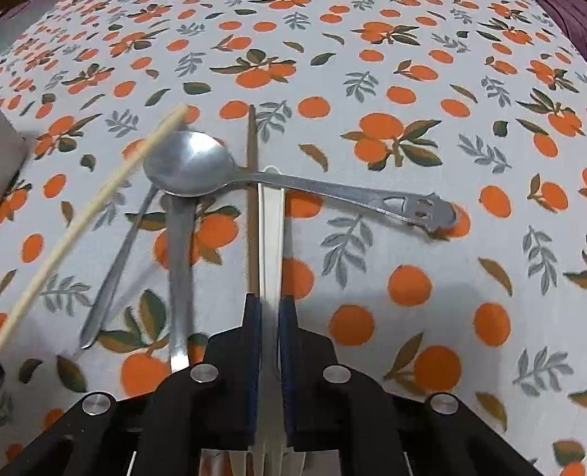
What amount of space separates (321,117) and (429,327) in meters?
0.14

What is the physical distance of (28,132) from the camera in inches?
9.10

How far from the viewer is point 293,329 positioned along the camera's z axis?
0.331 feet

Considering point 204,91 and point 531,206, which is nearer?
point 531,206

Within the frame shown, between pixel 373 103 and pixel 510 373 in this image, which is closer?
pixel 510 373

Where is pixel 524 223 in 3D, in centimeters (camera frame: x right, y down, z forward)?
(12.8, -0.7, 16.1)

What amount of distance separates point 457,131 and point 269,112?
0.12 meters

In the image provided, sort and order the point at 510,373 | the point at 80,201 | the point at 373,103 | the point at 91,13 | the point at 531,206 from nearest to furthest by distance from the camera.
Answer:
the point at 510,373
the point at 531,206
the point at 80,201
the point at 373,103
the point at 91,13

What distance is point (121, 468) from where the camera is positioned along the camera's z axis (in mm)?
58

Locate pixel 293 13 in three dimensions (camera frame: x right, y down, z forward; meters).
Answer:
(0.004, -0.215, 0.282)

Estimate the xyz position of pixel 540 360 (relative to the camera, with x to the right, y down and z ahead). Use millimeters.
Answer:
(118, 59, 126)

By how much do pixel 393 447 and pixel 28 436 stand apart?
177mm

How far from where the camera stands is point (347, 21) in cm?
26.9

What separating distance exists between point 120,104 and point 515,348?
30.2 centimetres

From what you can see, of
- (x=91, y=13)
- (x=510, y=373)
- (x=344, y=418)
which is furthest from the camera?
(x=91, y=13)

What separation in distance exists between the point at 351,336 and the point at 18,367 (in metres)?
0.18

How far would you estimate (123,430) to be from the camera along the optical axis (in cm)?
6.3

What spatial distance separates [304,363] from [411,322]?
74 mm

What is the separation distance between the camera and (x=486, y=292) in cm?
14.6

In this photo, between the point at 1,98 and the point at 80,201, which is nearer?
the point at 80,201

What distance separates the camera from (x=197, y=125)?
0.21 m

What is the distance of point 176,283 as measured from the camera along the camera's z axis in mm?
156

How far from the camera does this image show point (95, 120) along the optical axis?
0.23m
